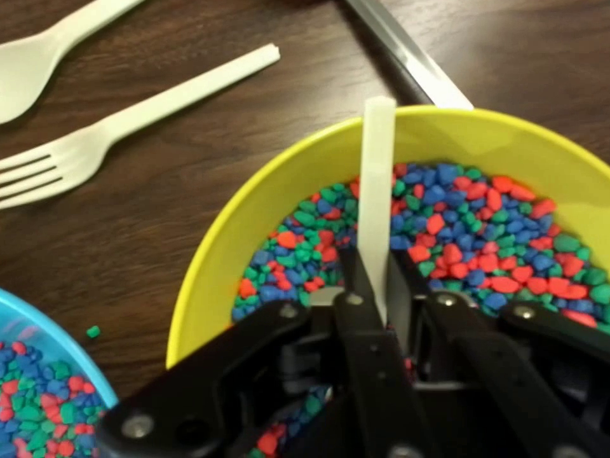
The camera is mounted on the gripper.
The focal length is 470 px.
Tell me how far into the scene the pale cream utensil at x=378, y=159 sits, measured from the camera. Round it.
Roughly 6 inches
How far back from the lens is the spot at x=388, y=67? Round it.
Roughly 9 inches
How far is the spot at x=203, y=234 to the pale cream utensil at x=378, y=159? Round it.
Roughly 4 inches
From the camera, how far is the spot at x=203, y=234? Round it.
Roughly 9 inches
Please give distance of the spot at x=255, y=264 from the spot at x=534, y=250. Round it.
Roughly 4 inches
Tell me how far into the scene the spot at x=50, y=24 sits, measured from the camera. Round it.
Roughly 9 inches
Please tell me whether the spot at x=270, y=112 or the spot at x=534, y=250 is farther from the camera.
The spot at x=270, y=112
